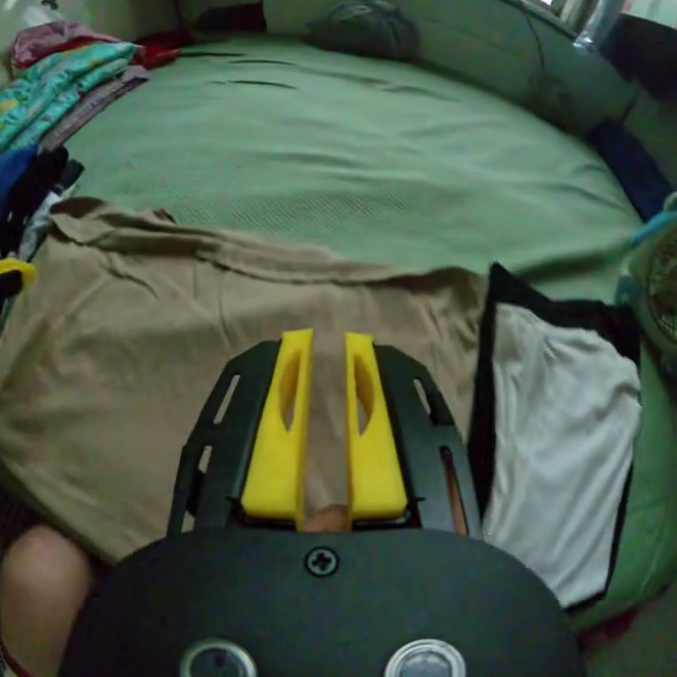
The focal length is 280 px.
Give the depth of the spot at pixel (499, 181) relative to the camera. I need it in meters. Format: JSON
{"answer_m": 0.470}
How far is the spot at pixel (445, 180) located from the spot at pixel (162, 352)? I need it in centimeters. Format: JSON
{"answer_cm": 49.3}
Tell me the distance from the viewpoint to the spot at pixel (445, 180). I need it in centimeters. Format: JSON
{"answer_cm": 43.1}
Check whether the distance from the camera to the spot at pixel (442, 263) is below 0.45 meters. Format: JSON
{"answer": true}
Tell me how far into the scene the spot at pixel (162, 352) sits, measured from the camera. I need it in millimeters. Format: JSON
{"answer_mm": 256}
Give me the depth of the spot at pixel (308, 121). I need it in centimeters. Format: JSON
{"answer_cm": 46.9}
